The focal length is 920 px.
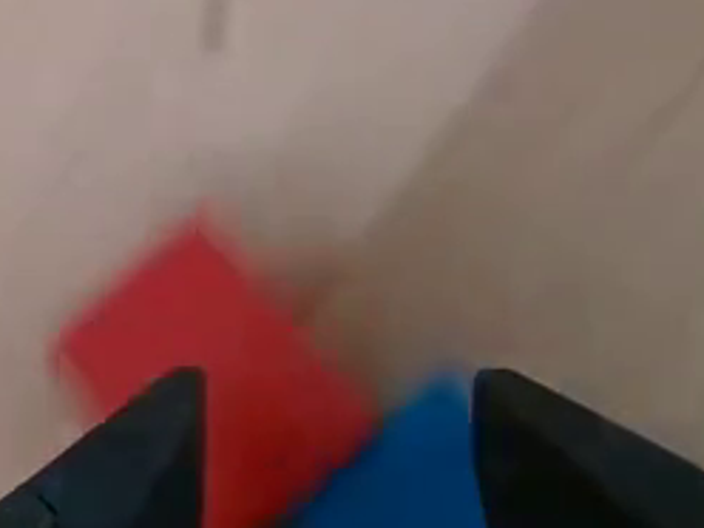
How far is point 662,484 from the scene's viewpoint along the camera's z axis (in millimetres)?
78

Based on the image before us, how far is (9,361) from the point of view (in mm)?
137

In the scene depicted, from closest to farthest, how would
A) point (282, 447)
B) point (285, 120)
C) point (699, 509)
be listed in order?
point (699, 509)
point (282, 447)
point (285, 120)

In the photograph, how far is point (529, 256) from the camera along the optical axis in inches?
5.70

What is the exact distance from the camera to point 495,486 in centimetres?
9.8

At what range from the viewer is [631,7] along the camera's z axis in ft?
0.476

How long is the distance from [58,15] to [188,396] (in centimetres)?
7.1

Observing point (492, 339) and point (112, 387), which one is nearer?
point (112, 387)

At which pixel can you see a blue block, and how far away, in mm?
(427, 523), 119 mm

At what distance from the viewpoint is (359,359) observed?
143mm

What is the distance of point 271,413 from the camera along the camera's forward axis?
121 millimetres

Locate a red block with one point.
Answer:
(217, 381)

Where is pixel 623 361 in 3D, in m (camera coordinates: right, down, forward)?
(0.041, 0.015, 0.147)

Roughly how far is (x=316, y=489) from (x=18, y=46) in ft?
0.260

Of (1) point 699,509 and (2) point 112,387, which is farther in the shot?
(2) point 112,387

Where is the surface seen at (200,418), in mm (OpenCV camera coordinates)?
(-17, 17, 100)

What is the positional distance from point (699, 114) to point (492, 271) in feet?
0.130

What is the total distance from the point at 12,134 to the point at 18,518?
0.083 m

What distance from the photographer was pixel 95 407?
12.4cm
